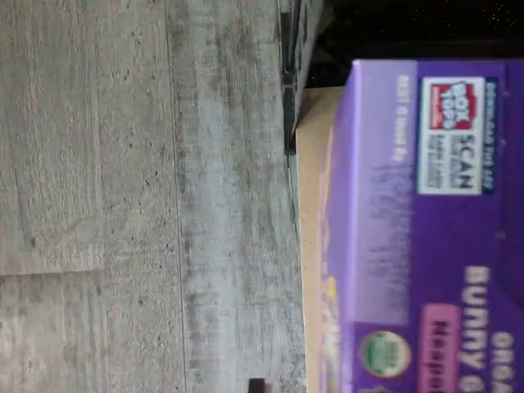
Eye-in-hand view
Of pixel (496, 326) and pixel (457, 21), pixel (496, 326) is higher.
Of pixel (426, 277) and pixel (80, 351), pixel (426, 277) is higher.
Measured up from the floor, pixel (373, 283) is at 27 cm.
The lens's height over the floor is 38 cm.
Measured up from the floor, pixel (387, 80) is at 27 cm.
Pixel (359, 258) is 27 cm above the floor.
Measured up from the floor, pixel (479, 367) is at 27 cm.
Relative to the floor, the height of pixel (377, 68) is 27 cm.
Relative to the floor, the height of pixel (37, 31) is 0 cm.
